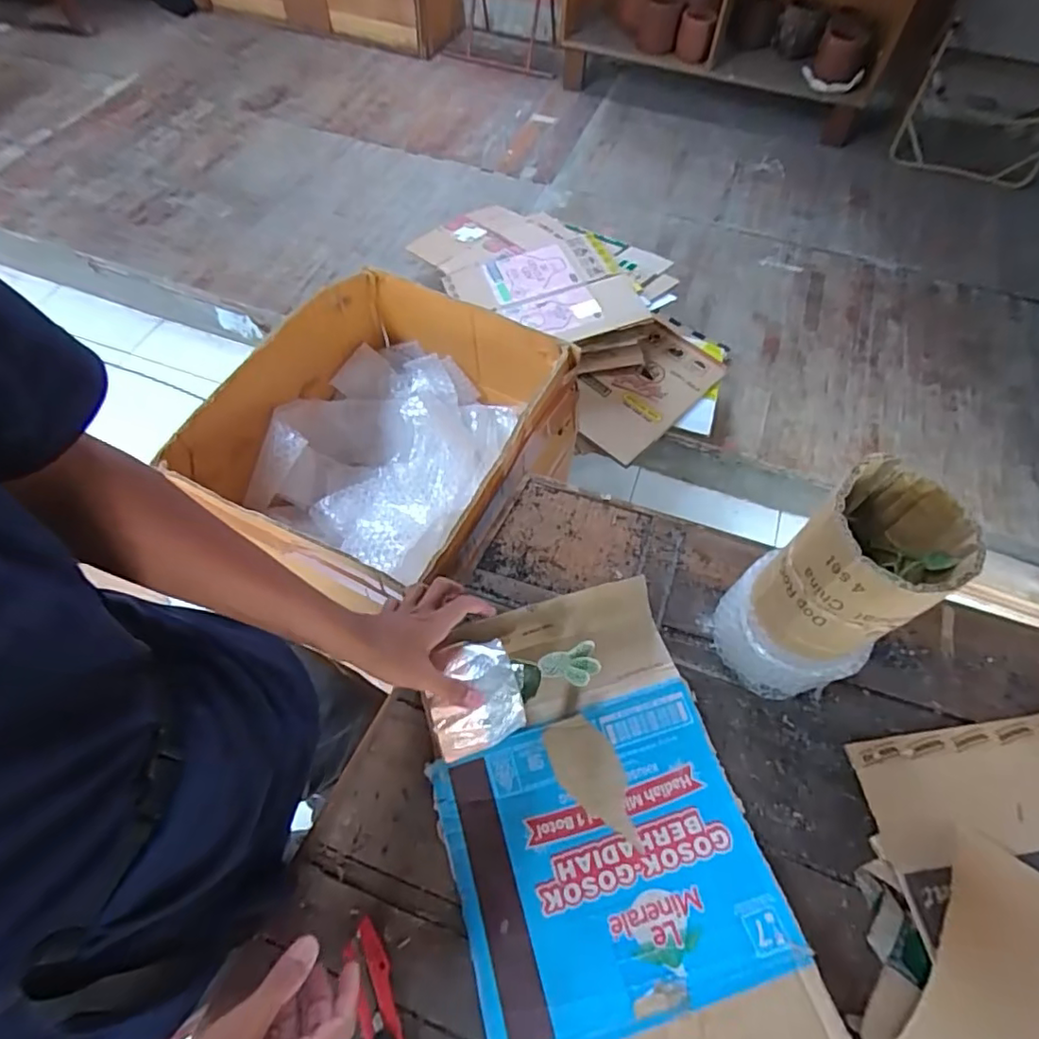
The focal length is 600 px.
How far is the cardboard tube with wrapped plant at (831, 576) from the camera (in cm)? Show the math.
Edges: (743, 684), (947, 490)
True size ≈ 26.3 cm
Size in pixels = √((947 − 743)² + (684 − 490)²) = 282 px
Distance from the camera = focal length × true size ÷ size in pixels = 600 × 26.3 ÷ 282 = 56.0 cm
